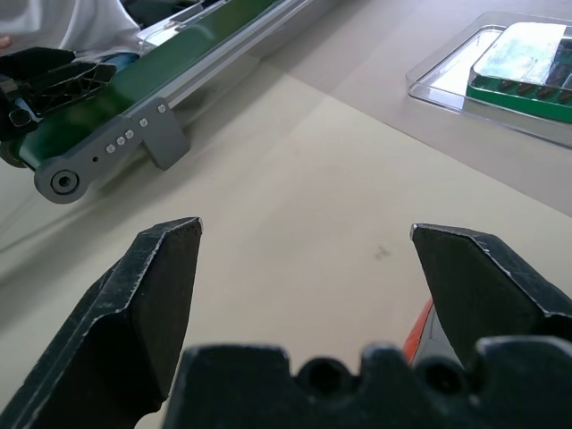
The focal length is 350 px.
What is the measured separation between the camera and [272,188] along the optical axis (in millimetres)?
321

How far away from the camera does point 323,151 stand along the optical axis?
0.338 m

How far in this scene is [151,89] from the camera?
0.337m

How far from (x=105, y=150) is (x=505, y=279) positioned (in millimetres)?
316

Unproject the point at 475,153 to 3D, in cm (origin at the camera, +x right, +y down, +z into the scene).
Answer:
(16.0, -5.1, 29.0)

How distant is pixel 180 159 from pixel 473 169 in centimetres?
28.3

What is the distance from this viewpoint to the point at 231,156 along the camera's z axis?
0.365m

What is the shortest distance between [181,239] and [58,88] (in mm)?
284

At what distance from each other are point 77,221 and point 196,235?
31.3 centimetres

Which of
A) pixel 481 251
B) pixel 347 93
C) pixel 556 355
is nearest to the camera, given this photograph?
pixel 556 355

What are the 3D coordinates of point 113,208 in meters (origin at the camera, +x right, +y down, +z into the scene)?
(-0.168, -0.006, 0.353)

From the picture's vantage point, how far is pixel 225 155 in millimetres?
369

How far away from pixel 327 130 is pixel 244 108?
0.117 metres

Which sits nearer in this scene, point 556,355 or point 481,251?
point 556,355

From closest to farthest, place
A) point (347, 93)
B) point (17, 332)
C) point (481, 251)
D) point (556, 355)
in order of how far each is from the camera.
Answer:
point (556, 355) < point (481, 251) < point (17, 332) < point (347, 93)

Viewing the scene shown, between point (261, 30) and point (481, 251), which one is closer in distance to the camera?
point (481, 251)

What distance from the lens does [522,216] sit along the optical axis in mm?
241

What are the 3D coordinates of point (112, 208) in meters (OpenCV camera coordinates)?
(-0.170, -0.006, 0.354)

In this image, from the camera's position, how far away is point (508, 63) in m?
0.327

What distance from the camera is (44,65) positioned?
29.4 cm

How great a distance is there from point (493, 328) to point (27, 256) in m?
0.394

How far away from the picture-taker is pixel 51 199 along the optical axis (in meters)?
0.284

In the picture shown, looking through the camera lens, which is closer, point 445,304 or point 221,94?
point 445,304
